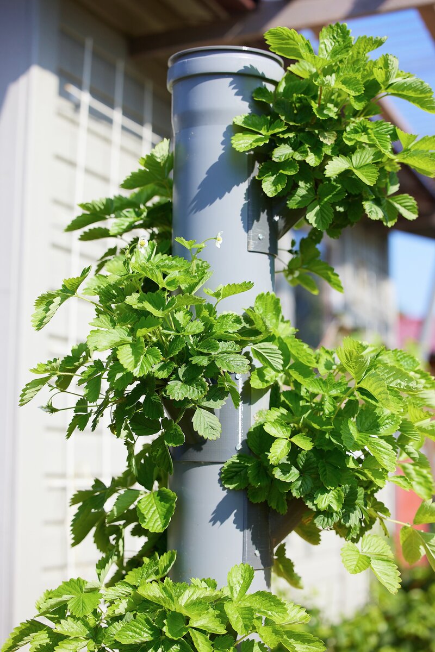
bigger one? the green leaf at (55, 300) vs the pipe opening rim
Answer in a sentence.
bigger is the pipe opening rim

distance from the green leaf at (55, 300) to the gray pvc pipe at (238, 258), in cm? Tell me briefly.
About 20.7 centimetres apart.

What's the depth to the gray pvc pipe, in cm? Tell me briefly.
110.7 centimetres from the camera.

